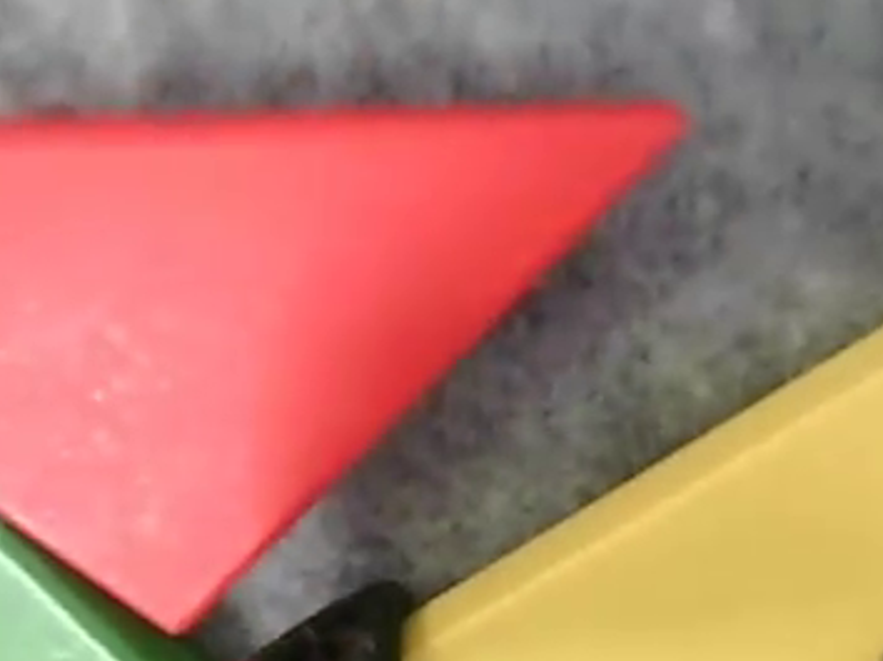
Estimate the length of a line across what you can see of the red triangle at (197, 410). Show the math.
Real size ≈ 4.5 cm
Edges: (189, 121), (203, 610)
Size in the image = √((203 − 189)² + (610 − 121)²) = 489 px
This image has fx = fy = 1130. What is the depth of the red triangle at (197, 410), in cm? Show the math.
Distance from the camera = focal length × real size ÷ size in the image = 1130 × 4.5 ÷ 489 = 10.4 cm
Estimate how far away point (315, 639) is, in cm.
10.8
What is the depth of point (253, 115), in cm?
9.3
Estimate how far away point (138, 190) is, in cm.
9.3
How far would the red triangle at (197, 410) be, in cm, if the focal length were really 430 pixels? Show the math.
Distance from the camera = focal length × real size ÷ size in the image = 430 × 4.5 ÷ 489 = 4.0 cm
